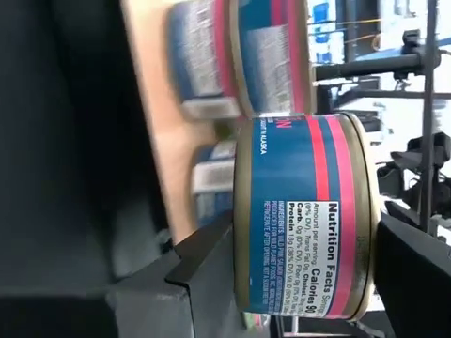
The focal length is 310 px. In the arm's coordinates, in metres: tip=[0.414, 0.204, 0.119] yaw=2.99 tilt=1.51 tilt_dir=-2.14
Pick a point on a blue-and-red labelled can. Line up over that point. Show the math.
Blue-and-red labelled can: at (307, 196)
Where the gripper would land: (1, 251)
Offset right in the image ≈ -0.020 m (measured in the arm's xy plane; from this camera angle, the point appears right of the landing spot)
Offset up in the image ≈ -0.005 m (measured in the arm's xy plane; from this camera angle, the point appears above the landing spot)
Image right, in the arm's axes = (cos(yaw), sin(yaw)) = (cos(2.99), sin(2.99)) = (-0.989, 0.151)
Image up, in the arm's axes = (-sin(yaw), cos(yaw)) = (-0.151, -0.989)
Move = offset right × image right + offset up × image up = -0.020 × (-0.989, 0.151) + (-0.005) × (-0.151, -0.989) = (0.021, 0.002) m
Target = tip + move = (0.414, 0.204) + (0.021, 0.002) = (0.435, 0.206) m
Distance to move = √(0.021² + 0.002²) = 0.021 m
Lined up to begin with (within 0.02 m)? 0.021 ≥ 0.02, so no
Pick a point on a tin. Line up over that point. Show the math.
Tin: at (203, 42)
Where the gripper would land: (1, 251)
Offset right in the image ≈ -0.031 m (measured in the arm's xy plane; from this camera angle, the point appears right of the landing spot)
Offset up in the image ≈ 0.104 m
Image right, in the arm's axes = (cos(yaw), sin(yaw)) = (cos(2.99), sin(2.99)) = (-0.989, 0.151)
Image up, in the arm's axes = (-sin(yaw), cos(yaw)) = (-0.151, -0.989)
Move = offset right × image right + offset up × image up = -0.031 × (-0.989, 0.151) + 0.104 × (-0.151, -0.989) = (0.015, -0.108) m
Target = tip + move = (0.414, 0.204) + (0.015, -0.108) = (0.429, 0.096) m
Distance to move = √(0.015² + (-0.108)²) = 0.109 m
Lined up to begin with (within 0.02 m)? 0.109 ≥ 0.02, so no
